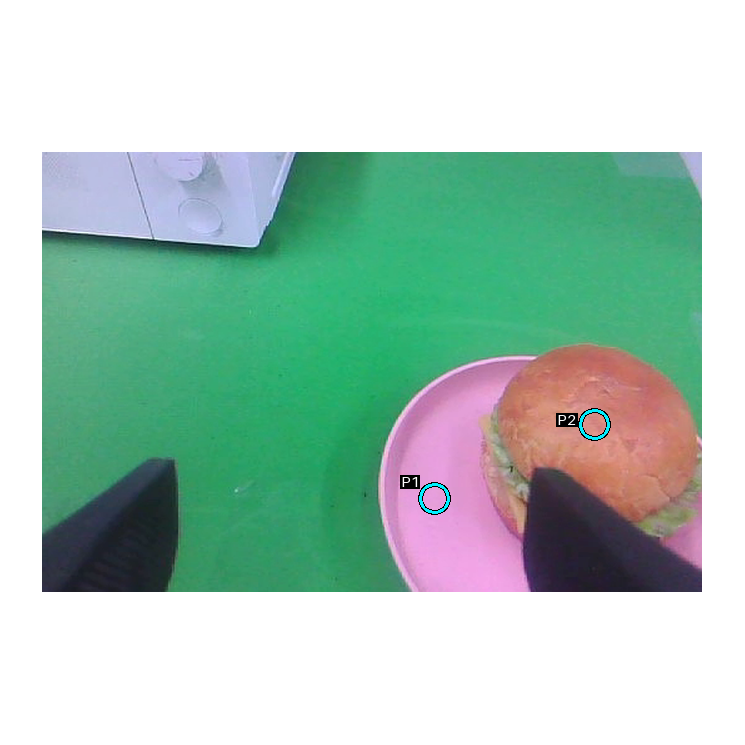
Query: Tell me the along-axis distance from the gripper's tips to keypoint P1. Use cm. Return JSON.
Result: {"result_cm": 23}
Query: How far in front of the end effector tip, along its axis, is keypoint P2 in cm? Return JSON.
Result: {"result_cm": 17}
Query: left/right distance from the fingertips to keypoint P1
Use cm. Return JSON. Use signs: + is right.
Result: {"right_cm": 5}
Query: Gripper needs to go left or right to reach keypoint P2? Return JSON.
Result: {"result": "right"}
